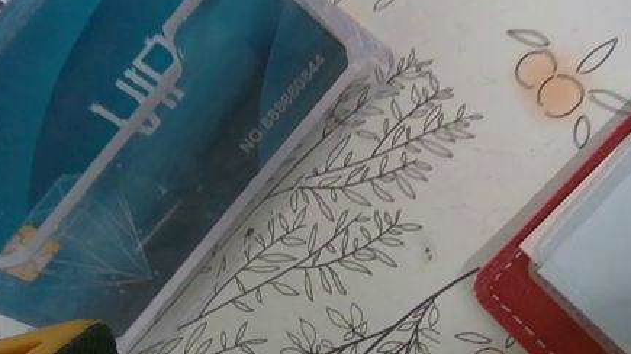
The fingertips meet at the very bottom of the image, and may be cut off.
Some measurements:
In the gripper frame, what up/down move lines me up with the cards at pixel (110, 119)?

It's 2.5 centimetres up in the gripper's frame.

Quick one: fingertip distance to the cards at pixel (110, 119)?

Around 7.0 centimetres to the cards at pixel (110, 119).

